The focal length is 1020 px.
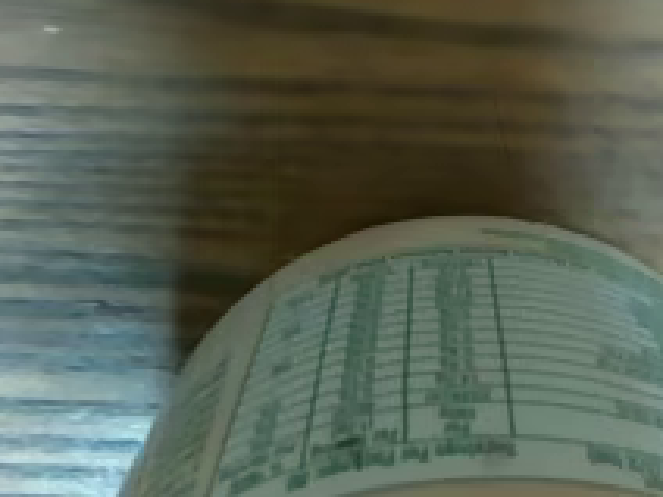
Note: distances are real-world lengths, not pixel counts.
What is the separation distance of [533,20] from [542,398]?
4.3 centimetres

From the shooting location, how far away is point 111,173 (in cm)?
10.8

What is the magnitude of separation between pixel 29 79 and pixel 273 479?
5.4 centimetres

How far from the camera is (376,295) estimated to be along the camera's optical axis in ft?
0.297

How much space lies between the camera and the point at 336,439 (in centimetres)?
7.1

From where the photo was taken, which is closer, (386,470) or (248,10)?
(386,470)

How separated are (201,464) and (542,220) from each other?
0.151 feet

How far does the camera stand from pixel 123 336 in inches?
4.50

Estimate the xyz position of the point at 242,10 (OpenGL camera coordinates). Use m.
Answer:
(-0.008, 0.023, -0.100)

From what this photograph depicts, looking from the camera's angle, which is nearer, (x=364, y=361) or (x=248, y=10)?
(x=364, y=361)

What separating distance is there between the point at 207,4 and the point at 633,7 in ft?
0.136

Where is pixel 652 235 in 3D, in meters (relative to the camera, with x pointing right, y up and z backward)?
(0.034, 0.001, -0.105)

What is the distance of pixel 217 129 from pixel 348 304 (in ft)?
0.083

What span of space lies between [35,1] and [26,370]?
4.0 centimetres

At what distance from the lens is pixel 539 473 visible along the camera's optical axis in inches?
2.52

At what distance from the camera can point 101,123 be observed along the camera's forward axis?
0.347 feet

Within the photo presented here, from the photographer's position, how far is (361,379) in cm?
7.8

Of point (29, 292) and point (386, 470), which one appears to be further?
point (29, 292)

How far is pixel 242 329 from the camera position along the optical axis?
0.100 metres

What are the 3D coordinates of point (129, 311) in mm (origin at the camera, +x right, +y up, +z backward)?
(-21, -7, -113)

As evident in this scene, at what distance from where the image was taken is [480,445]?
0.220ft
